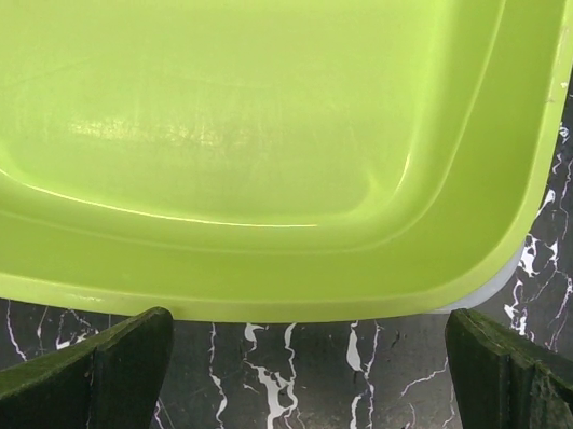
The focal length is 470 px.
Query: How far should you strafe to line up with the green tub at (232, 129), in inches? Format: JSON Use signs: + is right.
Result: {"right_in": -1.6}
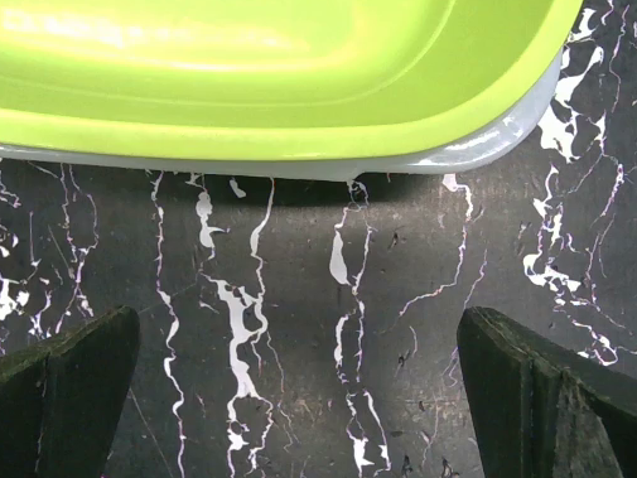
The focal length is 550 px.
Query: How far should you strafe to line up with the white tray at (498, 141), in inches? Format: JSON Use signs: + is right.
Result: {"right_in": 2.5}
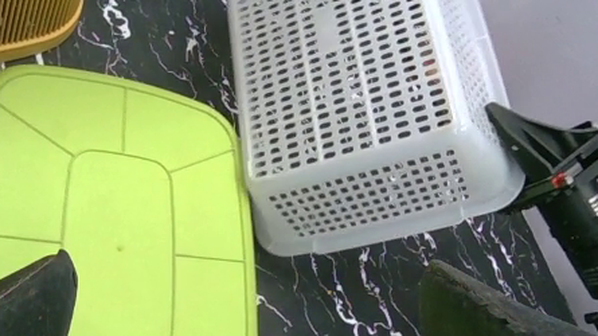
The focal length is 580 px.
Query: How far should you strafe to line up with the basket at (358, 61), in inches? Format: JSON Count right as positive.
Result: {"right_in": 3.6}
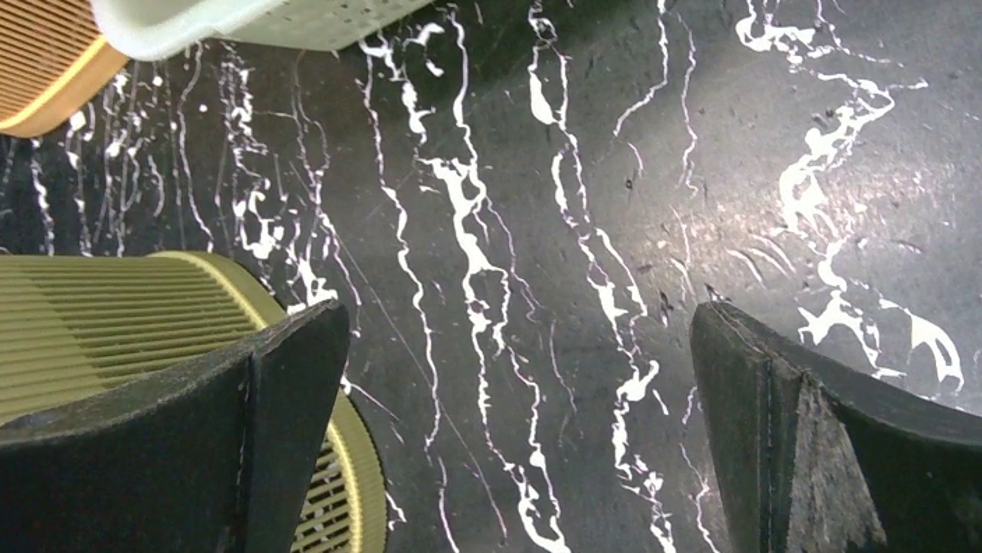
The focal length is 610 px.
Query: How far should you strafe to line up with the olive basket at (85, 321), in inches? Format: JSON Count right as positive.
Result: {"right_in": -7.3}
